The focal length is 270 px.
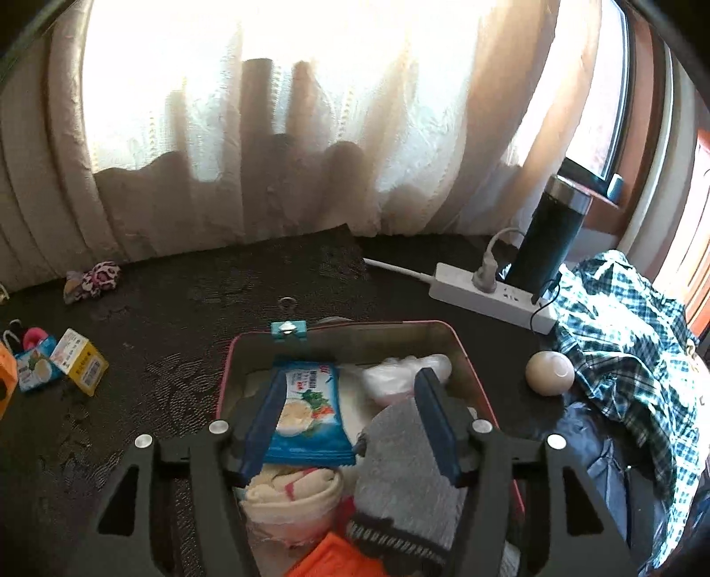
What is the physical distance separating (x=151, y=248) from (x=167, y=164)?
141mm

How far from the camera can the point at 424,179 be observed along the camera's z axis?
0.308 metres

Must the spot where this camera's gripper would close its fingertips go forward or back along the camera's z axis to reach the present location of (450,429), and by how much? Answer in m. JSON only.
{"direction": "back", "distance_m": 0.054}

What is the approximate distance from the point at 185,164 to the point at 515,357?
45.2cm

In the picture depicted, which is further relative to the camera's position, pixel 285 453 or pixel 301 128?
pixel 301 128

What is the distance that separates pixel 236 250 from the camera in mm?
355

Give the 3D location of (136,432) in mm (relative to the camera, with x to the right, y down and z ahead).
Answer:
(-187, 113, 163)

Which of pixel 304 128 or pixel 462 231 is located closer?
pixel 304 128

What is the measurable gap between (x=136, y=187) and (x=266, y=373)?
12.05 inches

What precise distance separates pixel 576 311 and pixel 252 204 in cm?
51.5

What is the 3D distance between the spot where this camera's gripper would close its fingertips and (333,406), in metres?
0.051

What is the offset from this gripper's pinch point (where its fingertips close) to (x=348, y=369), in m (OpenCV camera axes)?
(-0.003, 0.024, 0.110)

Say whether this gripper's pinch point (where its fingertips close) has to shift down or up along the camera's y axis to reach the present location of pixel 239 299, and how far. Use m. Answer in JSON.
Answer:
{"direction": "up", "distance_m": 0.040}

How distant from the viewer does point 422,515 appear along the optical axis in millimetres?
92

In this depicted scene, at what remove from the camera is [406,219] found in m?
0.376

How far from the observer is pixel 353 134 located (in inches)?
11.53

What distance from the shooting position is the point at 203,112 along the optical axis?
19.8 cm

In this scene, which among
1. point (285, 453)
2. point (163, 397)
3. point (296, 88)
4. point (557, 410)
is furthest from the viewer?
point (296, 88)

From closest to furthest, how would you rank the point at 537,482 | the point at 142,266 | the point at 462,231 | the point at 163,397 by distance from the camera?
the point at 537,482, the point at 163,397, the point at 142,266, the point at 462,231

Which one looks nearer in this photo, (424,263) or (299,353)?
(299,353)

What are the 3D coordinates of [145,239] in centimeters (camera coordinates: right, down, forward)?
(-31.0, -9.6, 31.8)

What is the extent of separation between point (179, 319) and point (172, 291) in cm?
5.4

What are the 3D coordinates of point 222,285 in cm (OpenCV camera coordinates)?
(-15.4, -2.1, 30.3)

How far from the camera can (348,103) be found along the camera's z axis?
0.262 metres

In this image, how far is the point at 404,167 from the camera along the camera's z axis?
291 mm

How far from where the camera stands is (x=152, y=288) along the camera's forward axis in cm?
28.8

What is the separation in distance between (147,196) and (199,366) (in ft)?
0.818
